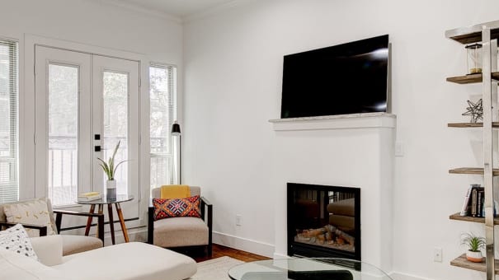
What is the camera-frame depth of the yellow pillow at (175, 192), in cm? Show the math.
Edge pixels: (159, 191), (190, 191)
Real span across the line of sight ~ 37.2 cm
Apparent span = 190 - 159 = 31 px
Focal length ~ 430 px
Distance from the camera = focal length * real span / apparent span = 430 * 37.2 / 31 = 516.0 cm
